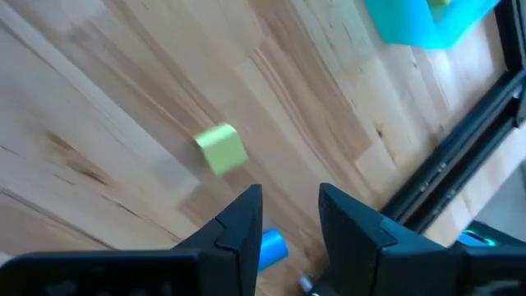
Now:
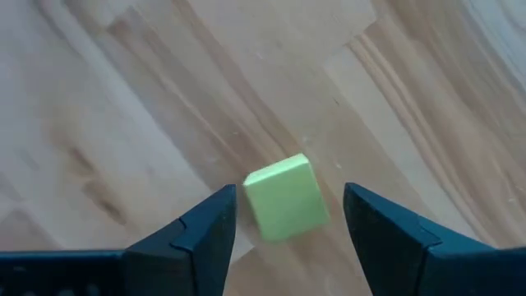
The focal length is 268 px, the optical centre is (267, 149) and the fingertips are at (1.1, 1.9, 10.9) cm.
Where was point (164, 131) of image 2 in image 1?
[127, 114]
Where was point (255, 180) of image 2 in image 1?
[206, 143]
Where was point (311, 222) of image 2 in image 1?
[239, 162]
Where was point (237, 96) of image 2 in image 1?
[179, 85]
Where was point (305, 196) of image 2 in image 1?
[235, 148]
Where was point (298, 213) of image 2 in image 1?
[232, 158]
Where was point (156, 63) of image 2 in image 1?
[116, 65]
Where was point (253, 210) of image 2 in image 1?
[207, 160]
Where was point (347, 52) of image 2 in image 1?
[249, 60]
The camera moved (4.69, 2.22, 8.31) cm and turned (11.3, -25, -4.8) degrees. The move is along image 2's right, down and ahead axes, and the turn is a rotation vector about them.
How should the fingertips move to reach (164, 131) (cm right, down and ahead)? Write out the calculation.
Match in image 1: (127, 114)
Lens distortion: small
With the camera's turn undone = (127, 114) rotated by (-11.3, 25, 4.8) degrees = (256, 163)
Disparity in x = 256 - 164 = 92 px
Pixels from centre = 256 - 267 = -11 px
Depth = (focal length × move right - pixels from centre × move ahead) / disparity = (268 × 4.69 - (-11) × 8.31) / 92 = (1256.92 - (-91.41)) / 92 = 1348.33 / 92 = 14.7 cm
Right of the camera = (x - centre x) × depth / focal length = (164 - 267) × 14.7 / 268 = -5.6 cm
Down from the camera = (y - centre y) × depth / focal length = (131 - 149) × 14.7 / 268 = -1.0 cm
From the fingertips = (right, down, depth) - fingertips = (-5.6, -1.0, 14.7) - (1.1, 1.9, 10.9) = (-6.7, -2.9, 3.8) cm
Between the fingers? no
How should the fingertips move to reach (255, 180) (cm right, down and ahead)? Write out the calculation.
Match in image 1: (206, 143)
Lens distortion: small
With the camera's turn undone = (206, 143) rotated by (-11.3, 25, 4.8) degrees = (323, 197)
Disparity in x = 323 - 255 = 68 px
Pixels from centre = 323 - 267 = 56 px
Depth = (focal length × move right - pixels from centre × move ahead) / disparity = (268 × 4.69 - 56 × 8.31) / 68 = (1256.92 - 465.36) / 68 = 791.56 / 68 = 11.6 cm
Right of the camera = (x - centre x) × depth / focal length = (255 - 267) × 11.6 / 268 = -0.5 cm
Down from the camera = (y - centre y) × depth / focal length = (180 - 149) × 11.6 / 268 = 1.3 cm
From the fingertips = (right, down, depth) - fingertips = (-0.5, 1.3, 11.6) - (1.1, 1.9, 10.9) = (-1.6, -0.6, 0.7) cm
Between the fingers? maybe
